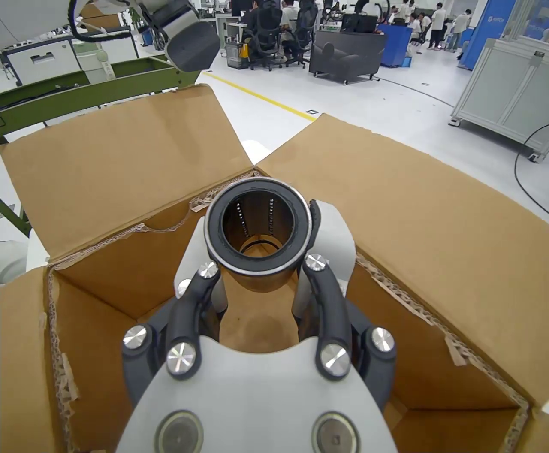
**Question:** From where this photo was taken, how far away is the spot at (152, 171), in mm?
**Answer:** 207 millimetres

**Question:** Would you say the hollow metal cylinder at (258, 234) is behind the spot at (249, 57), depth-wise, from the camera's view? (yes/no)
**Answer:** no

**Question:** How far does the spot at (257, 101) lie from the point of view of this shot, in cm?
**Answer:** 257.1 centimetres

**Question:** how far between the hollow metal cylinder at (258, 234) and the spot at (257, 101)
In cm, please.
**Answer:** 286.0 centimetres

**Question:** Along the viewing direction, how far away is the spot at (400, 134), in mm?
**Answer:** 2027 millimetres

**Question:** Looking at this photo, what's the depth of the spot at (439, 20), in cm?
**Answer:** 365.4 centimetres

